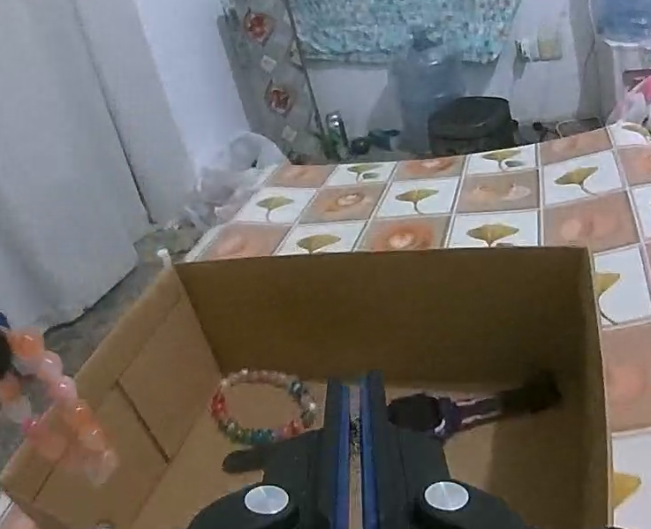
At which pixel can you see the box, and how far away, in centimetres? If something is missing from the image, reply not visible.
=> (382, 265), 34.6 cm
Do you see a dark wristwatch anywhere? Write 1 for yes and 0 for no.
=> 1
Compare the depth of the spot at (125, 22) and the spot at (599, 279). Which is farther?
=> spot at (125, 22)
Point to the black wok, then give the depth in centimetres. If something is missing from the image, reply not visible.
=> not visible
